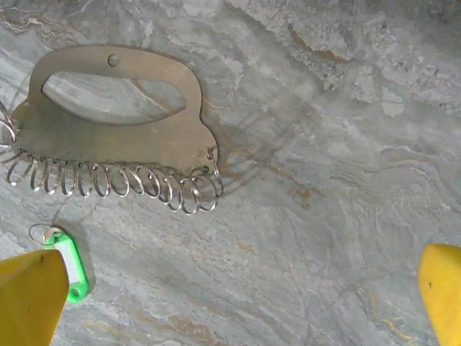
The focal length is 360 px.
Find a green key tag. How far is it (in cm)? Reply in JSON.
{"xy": [59, 241], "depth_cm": 24.1}
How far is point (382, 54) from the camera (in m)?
0.196
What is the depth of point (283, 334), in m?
0.215
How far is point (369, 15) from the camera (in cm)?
19.7
